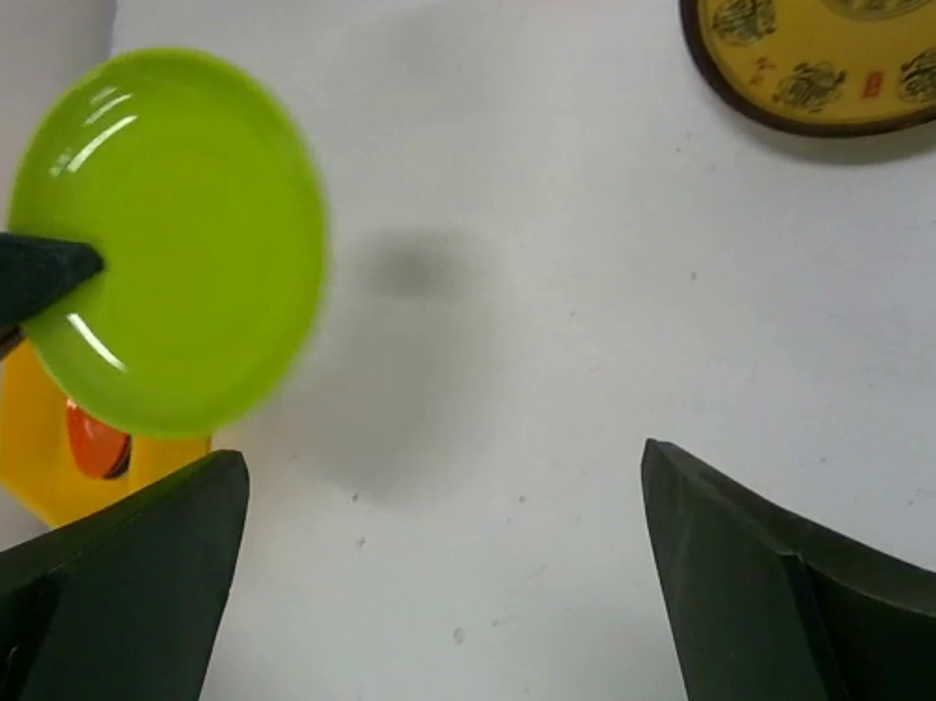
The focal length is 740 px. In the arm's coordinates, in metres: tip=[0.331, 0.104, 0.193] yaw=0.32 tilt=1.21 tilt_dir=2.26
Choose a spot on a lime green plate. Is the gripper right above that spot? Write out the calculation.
Lime green plate: at (170, 164)
Spot straight below the gripper: (774, 479)
Gap right in the picture ≈ -0.172 m
Gap up in the picture ≈ 0.130 m
Picture right, in the arm's axes = (cos(yaw), sin(yaw)) = (cos(0.32), sin(0.32)) = (0.949, 0.315)
Picture up, in the arm's axes = (-sin(yaw), cos(yaw)) = (-0.315, 0.949)
Move = gap right * picture right + gap up * picture up = -0.172 * (0.949, 0.315) + 0.130 * (-0.315, 0.949) = (-0.204, 0.069) m
Goal = tip + move = (0.331, 0.104) + (-0.204, 0.069) = (0.127, 0.173) m
Length of the move = sqrt((-0.204)^2 + 0.069^2) = 0.215 m
Lined up (within 0.02 m)? 0.215 >= 0.02, so no
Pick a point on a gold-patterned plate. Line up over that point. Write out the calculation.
Gold-patterned plate: at (836, 25)
Spot straight below the gripper: (774, 479)
Gap right in the picture ≈ 0.041 m
Gap up in the picture ≈ 0.157 m
Picture right, in the arm's axes = (cos(yaw), sin(yaw)) = (cos(0.32), sin(0.32)) = (0.949, 0.315)
Picture up, in the arm's axes = (-sin(yaw), cos(yaw)) = (-0.315, 0.949)
Move = gap right * picture right + gap up * picture up = 0.041 * (0.949, 0.315) + 0.157 * (-0.315, 0.949) = (-0.011, 0.162) m
Goal = tip + move = (0.331, 0.104) + (-0.011, 0.162) = (0.320, 0.266) m
Length of the move = sqrt((-0.011)^2 + 0.162^2) = 0.162 m
Lined up already (within 0.02 m)? 0.162 >= 0.02, so no
